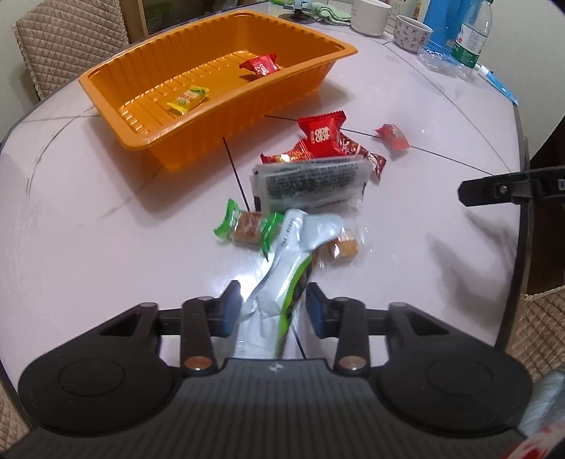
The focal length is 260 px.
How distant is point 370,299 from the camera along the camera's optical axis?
0.183 meters

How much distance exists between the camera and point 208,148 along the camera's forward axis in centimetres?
24.4

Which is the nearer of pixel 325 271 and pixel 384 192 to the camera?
pixel 325 271

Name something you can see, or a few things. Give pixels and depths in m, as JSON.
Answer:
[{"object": "lone red candy", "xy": [393, 136], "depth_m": 0.248}, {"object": "grey printed pouch", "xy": [311, 182], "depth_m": 0.184}, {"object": "orange candy", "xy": [344, 244], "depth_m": 0.187}, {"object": "green-ended candy", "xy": [247, 230], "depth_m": 0.187}, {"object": "red packet", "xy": [260, 65], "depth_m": 0.278}, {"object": "yellow candy", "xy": [188, 99], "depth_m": 0.262}]

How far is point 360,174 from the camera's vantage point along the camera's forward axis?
7.43 inches

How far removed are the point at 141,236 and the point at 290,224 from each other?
123 mm

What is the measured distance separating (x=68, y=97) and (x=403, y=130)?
0.528m

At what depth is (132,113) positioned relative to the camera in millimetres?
271

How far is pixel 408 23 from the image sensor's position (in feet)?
1.235

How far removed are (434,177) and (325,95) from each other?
16.9 cm

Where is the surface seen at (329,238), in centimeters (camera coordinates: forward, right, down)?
(16.9, 3.5, 1.0)

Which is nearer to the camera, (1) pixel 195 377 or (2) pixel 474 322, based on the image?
(1) pixel 195 377

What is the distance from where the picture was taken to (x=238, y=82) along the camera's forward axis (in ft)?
0.999

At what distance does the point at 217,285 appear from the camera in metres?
0.183

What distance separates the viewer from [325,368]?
0.058 meters

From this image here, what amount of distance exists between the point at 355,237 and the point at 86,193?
259 millimetres

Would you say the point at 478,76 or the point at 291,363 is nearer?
the point at 291,363

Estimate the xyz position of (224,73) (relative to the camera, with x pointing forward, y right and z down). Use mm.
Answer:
(316, -73, -206)
